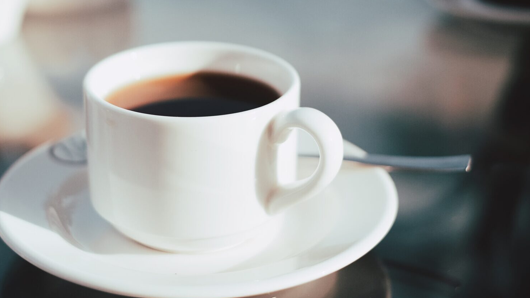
the white coffee cup at pixel (200, 150) distance to camera: 32.5 centimeters
the white coffee cup at pixel (200, 150) grip opening: 8.8 centimeters
farther item, the metal spoon at pixel (387, 161) vs the white saucer at pixel (150, 274): the metal spoon
